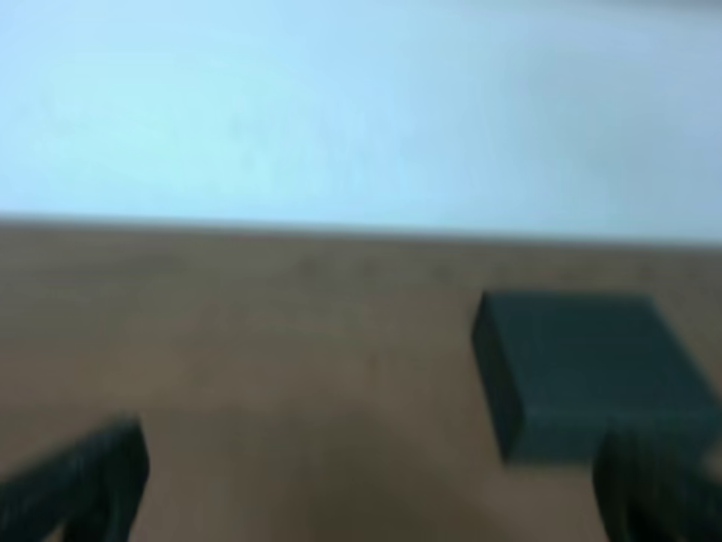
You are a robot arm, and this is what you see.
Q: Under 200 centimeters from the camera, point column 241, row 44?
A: Yes
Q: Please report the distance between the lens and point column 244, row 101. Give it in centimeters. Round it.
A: 70 centimeters, roughly.
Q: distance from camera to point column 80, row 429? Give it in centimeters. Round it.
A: Looks like 48 centimeters.
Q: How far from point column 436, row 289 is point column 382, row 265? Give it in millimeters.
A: Straight line: 91 millimeters.
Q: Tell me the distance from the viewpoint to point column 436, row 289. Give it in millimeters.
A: It's 690 millimeters away.
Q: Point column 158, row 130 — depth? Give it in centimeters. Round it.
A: Point column 158, row 130 sits about 72 centimeters away.
